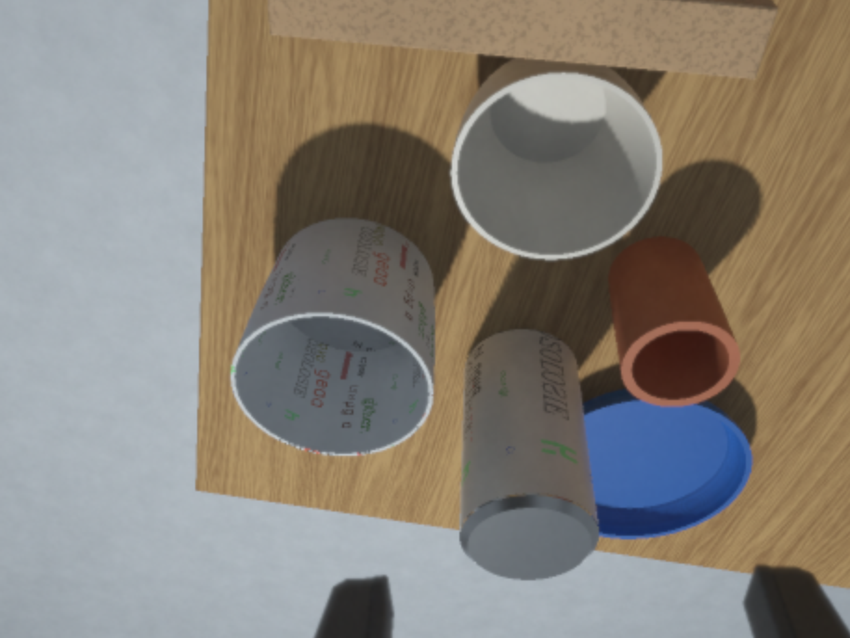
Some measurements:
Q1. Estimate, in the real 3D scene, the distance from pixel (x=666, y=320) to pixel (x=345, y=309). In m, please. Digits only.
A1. 0.142

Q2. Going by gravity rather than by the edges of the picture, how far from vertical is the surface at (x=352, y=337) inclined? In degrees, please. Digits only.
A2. 90

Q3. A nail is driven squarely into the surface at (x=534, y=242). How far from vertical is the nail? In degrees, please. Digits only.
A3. 86

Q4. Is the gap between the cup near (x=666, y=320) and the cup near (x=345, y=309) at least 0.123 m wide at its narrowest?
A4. Nope

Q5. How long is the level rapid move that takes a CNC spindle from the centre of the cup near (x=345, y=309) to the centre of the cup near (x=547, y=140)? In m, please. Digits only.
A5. 0.142

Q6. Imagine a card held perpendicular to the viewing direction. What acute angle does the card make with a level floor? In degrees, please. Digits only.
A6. 40

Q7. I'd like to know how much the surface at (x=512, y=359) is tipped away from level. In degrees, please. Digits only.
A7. 90

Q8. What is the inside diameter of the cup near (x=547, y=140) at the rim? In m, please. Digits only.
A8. 0.079

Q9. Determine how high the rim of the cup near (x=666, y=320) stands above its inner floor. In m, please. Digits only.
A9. 0.065

